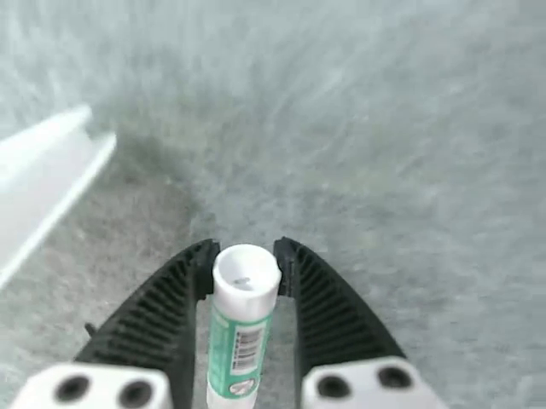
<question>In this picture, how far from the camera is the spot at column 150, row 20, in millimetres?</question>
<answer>Depth: 149 mm.</answer>
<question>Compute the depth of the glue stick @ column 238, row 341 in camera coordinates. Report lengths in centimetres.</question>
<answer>12.4 cm, roughly.</answer>
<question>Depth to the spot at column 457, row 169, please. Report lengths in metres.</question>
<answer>It's 0.156 m away.</answer>
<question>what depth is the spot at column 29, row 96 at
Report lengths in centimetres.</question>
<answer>Roughly 16.3 cm.</answer>
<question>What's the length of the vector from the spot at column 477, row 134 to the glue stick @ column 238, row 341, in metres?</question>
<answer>Best guess: 0.119 m.</answer>
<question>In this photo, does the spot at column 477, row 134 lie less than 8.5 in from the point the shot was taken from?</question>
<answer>Yes</answer>
